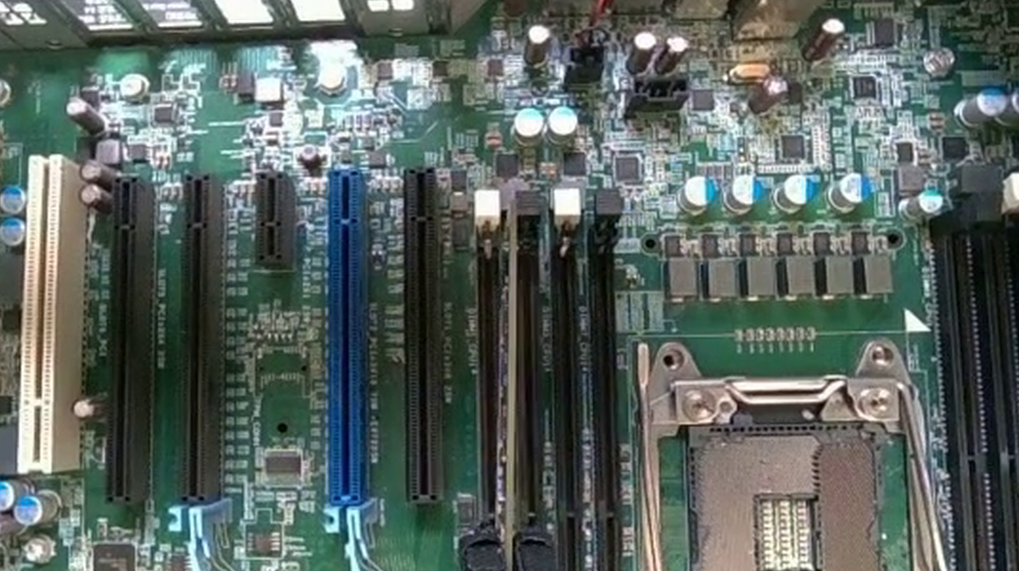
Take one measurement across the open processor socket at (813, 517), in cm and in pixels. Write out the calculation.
Physical span: about 7.6 cm
Opposite edges: (640, 520), (935, 515)
Apparent span = sqrt((935 - 640)^2 + (520 - 515)^2) = 295 px
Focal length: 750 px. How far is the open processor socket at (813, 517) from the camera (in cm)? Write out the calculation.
Distance = focal length * physical span / apparent span = 750 * 7.6 / 295 = 19.3 cm
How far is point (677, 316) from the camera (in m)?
0.205
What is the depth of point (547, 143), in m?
0.211
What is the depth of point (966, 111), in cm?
20.4
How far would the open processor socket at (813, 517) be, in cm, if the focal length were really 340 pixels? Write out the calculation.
Distance = focal length * physical span / apparent span = 340 * 7.6 / 295 = 8.8 cm
